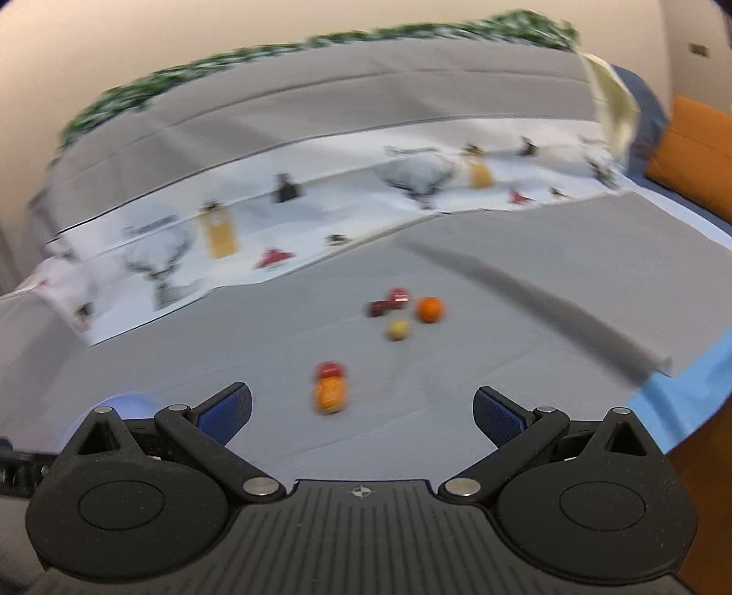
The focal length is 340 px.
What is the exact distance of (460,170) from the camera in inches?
28.20

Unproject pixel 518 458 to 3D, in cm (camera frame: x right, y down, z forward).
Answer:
(3.4, 3.3, 6.5)

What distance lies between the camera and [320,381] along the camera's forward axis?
37.2 cm

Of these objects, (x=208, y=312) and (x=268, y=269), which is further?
(x=268, y=269)

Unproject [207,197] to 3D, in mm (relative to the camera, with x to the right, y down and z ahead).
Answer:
(-328, -228, 637)

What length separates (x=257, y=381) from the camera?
0.41 m

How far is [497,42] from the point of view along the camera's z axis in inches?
25.52

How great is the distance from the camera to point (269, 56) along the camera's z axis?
0.60m

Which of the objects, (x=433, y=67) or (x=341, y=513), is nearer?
(x=341, y=513)

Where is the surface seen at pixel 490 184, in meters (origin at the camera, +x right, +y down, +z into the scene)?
(0.301, -0.291, 0.742)

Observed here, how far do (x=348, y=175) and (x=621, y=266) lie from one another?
0.57 m

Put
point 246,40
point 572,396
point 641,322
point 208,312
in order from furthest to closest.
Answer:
point 246,40 > point 208,312 > point 641,322 > point 572,396

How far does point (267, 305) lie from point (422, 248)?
290 mm

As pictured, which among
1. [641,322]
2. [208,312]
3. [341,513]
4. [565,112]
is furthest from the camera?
[565,112]

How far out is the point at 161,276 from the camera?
0.64 m

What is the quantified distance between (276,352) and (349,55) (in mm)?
635

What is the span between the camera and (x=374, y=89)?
63.0 cm

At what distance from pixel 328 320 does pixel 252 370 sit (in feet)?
0.43

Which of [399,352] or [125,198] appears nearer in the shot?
[399,352]

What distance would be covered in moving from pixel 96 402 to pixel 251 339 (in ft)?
0.94

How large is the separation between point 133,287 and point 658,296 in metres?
1.00

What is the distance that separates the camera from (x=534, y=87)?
68.3 centimetres

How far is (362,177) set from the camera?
688 millimetres
